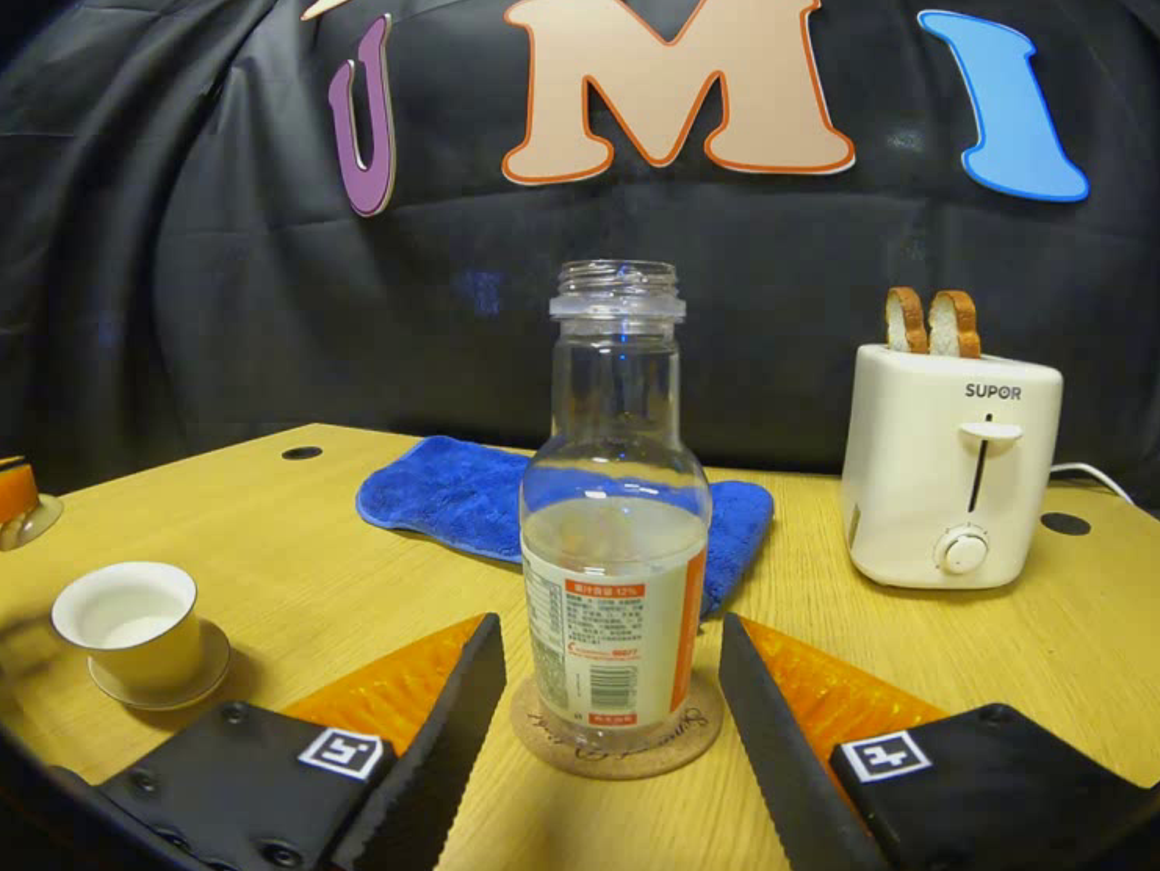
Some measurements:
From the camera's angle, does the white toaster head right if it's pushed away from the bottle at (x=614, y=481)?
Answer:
yes
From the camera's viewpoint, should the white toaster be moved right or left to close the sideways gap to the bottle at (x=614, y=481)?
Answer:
left
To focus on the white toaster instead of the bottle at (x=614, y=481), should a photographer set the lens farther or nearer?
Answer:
farther
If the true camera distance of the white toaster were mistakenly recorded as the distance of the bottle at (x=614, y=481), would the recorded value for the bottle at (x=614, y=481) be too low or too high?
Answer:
too high
